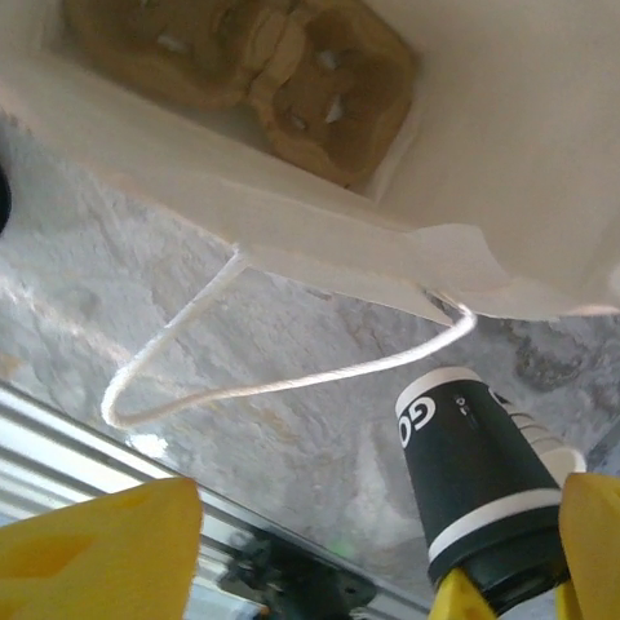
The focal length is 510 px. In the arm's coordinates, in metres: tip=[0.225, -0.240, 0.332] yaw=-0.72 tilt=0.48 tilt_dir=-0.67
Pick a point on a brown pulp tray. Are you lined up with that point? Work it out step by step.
Brown pulp tray: pixel (248, 65)
Spot straight below the gripper: (165, 196)
Offset right in the picture ≈ 0.054 m
Offset up in the picture ≈ 0.081 m
Picture right, in the arm's axes = (cos(yaw), sin(yaw)) = (cos(-0.72), sin(-0.72)) = (0.752, -0.659)
Picture up, in the arm's axes = (-sin(yaw), cos(yaw)) = (0.659, 0.752)
Move = offset right × picture right + offset up × picture up = 0.054 × (0.752, -0.659) + 0.081 × (0.659, 0.752) = (0.094, 0.025) m
New position = tip + move = (0.225, -0.240) + (0.094, 0.025) = (0.319, -0.215) m
Distance to move = √(0.094² + 0.025²) = 0.097 m
Lined up (within 0.02 m)? 0.097 ≥ 0.02, so no
